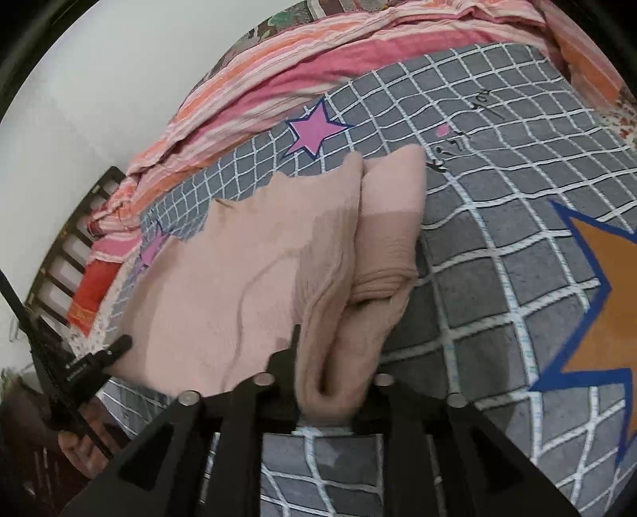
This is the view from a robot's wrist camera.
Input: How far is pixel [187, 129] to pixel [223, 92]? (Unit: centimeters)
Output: Approximately 12.2 cm
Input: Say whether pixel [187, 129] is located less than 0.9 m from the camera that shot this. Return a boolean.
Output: True
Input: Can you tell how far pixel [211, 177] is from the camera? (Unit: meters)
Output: Approximately 0.437 m
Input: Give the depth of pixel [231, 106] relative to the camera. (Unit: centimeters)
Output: Approximately 37.2 cm
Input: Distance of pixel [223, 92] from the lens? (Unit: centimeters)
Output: Approximately 35.2 cm
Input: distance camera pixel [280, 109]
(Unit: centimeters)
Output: Approximately 36.5 cm
